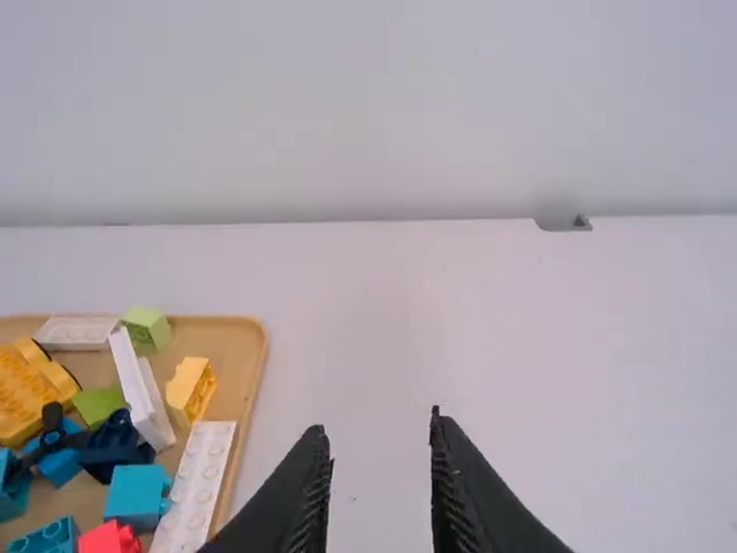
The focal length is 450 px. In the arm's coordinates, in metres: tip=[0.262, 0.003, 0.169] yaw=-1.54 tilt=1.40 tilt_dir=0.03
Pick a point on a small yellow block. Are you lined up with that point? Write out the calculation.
Small yellow block: pixel (191, 391)
Where the gripper would land if it went straight down: below the picture
Gap right in the picture ≈ -0.136 m
Gap up in the picture ≈ 0.158 m
Picture right, in the arm's axes = (cos(yaw), sin(yaw)) = (cos(-1.54), sin(-1.54)) = (0.031, -1.000)
Picture up, in the arm's axes = (-sin(yaw), cos(yaw)) = (1.000, 0.031)
Move = gap right * picture right + gap up * picture up = -0.136 * (0.031, -1.000) + 0.158 * (1.000, 0.031) = (0.154, 0.141) m
Goal = tip + move = (0.262, 0.003) + (0.154, 0.141) = (0.416, 0.144) m
Distance to move = sqrt(0.154^2 + 0.141^2) = 0.209 m
Lined up (within 0.02 m)? 0.209 >= 0.02, so no
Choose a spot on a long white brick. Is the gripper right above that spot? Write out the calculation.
Long white brick: pixel (199, 484)
Where the gripper would land if it went straight down: below the picture
Gap right in the picture ≈ -0.118 m
Gap up in the picture ≈ 0.102 m
Picture right, in the arm's axes = (cos(yaw), sin(yaw)) = (cos(-1.54), sin(-1.54)) = (0.031, -1.000)
Picture up, in the arm's axes = (-sin(yaw), cos(yaw)) = (1.000, 0.031)
Move = gap right * picture right + gap up * picture up = -0.118 * (0.031, -1.000) + 0.102 * (1.000, 0.031) = (0.098, 0.121) m
Goal = tip + move = (0.262, 0.003) + (0.098, 0.121) = (0.360, 0.124) m
Distance to move = sqrt(0.098^2 + 0.121^2) = 0.156 m
Lined up (within 0.02 m)? 0.156 >= 0.02, so no
